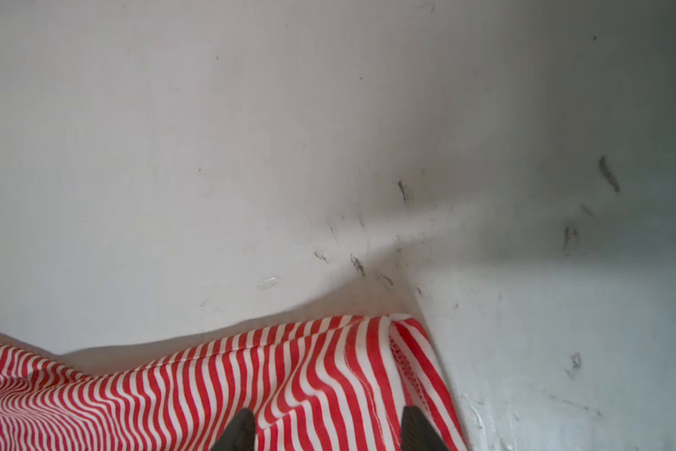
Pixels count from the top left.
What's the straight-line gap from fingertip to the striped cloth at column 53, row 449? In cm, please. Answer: 28.2
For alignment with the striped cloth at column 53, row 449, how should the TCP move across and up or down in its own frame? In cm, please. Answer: left by 21.4, then down by 15.8
